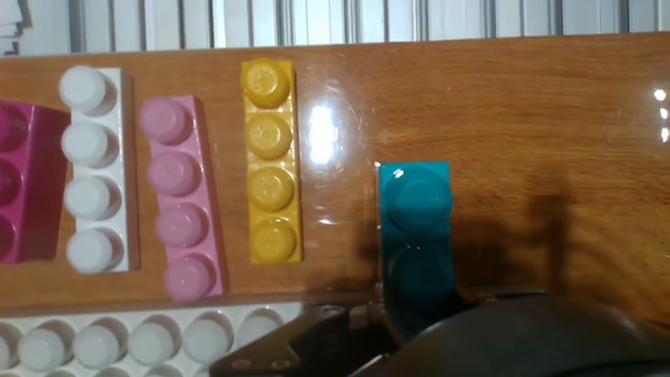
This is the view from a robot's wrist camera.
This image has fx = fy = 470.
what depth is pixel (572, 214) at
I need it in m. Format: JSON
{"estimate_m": 0.314}
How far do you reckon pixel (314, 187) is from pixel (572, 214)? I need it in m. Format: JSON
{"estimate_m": 0.171}
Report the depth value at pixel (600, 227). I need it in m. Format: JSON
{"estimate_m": 0.315}
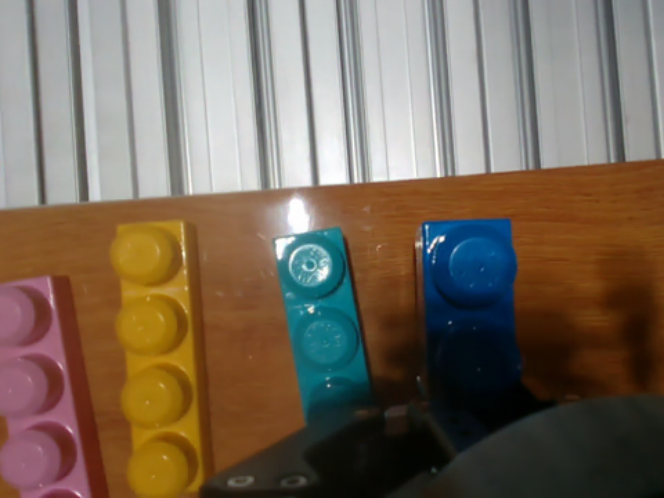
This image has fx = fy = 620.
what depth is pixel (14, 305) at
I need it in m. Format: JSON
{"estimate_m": 0.279}
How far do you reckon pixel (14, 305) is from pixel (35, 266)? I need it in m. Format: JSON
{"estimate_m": 0.043}
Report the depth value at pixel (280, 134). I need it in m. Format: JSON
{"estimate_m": 0.321}
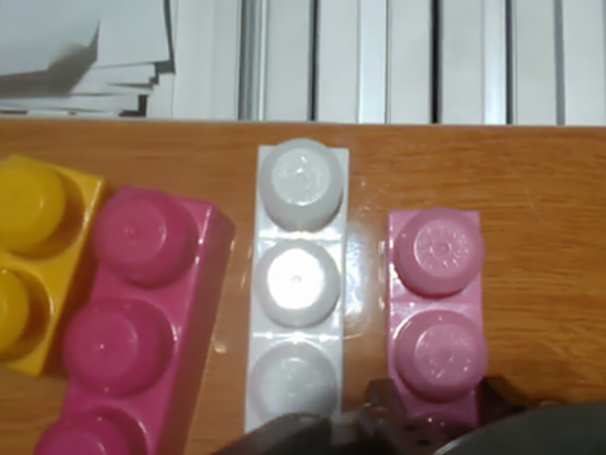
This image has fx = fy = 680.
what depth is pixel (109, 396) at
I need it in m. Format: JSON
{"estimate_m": 0.195}
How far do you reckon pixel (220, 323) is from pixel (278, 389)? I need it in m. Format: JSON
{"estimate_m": 0.048}
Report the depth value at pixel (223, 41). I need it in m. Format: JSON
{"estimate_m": 0.262}
